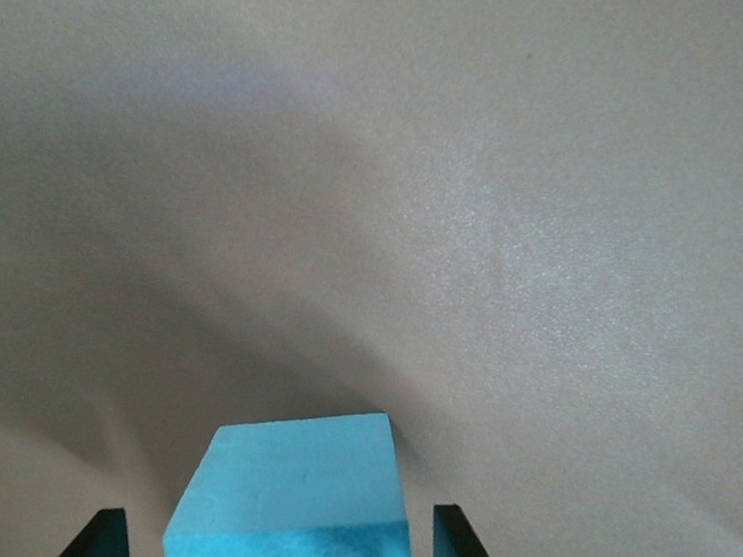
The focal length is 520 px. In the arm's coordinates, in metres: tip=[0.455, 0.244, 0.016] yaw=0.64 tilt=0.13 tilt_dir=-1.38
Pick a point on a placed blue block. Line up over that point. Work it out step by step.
Placed blue block: pixel (288, 536)
Going straight down, the gripper lands at: (281, 513)
Error right in the picture ≈ 0.006 m
Error up in the picture ≈ 0.020 m, after correcting for the viewing angle (in raw pixels, the point is below the landing spot)
Picture right, in the arm's axes = (cos(yaw), sin(yaw)) = (cos(0.64), sin(0.64)) = (0.802, 0.597)
Picture up, in the arm's axes = (-sin(yaw), cos(yaw)) = (-0.597, 0.802)
Move = error right * picture right + error up * picture up = 0.006 * (0.802, 0.597) + 0.020 * (-0.597, 0.802) = (-0.007, 0.020) m
Target = tip + move = (0.455, 0.244) + (-0.007, 0.020) = (0.448, 0.264) m
Length of the move = sqrt((-0.007)^2 + 0.020^2) = 0.021 m
Lined up before moving (within 0.02 m)? 0.021 >= 0.02, so no
